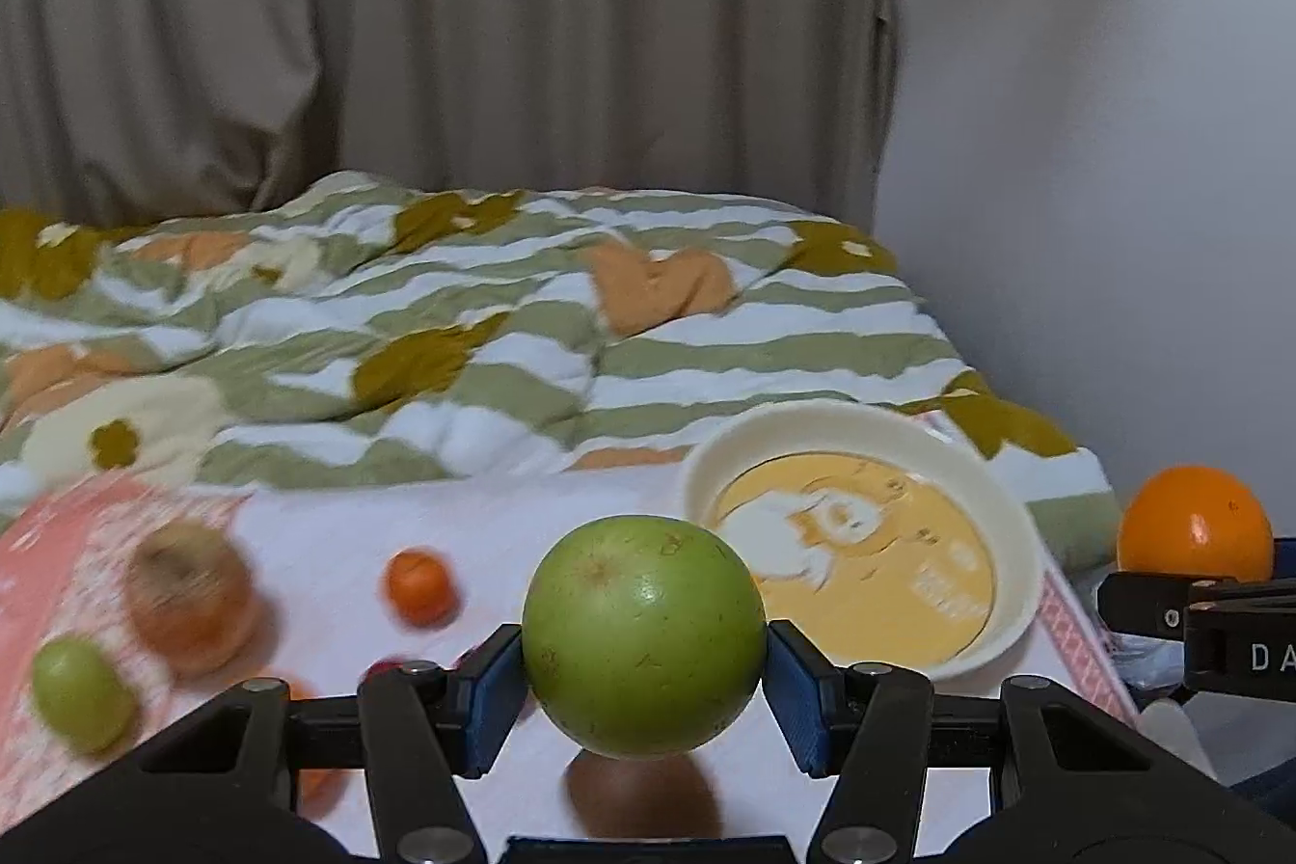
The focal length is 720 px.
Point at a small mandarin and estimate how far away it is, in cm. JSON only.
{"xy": [421, 586], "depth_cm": 32.5}
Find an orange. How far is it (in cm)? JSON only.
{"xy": [1196, 524], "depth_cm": 16.4}
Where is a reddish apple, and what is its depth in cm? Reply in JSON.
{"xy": [188, 596], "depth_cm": 26.9}
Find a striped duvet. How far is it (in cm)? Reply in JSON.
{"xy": [458, 345], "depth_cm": 82.7}
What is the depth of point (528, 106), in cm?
128.8
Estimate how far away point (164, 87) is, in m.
0.980
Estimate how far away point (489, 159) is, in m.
1.358
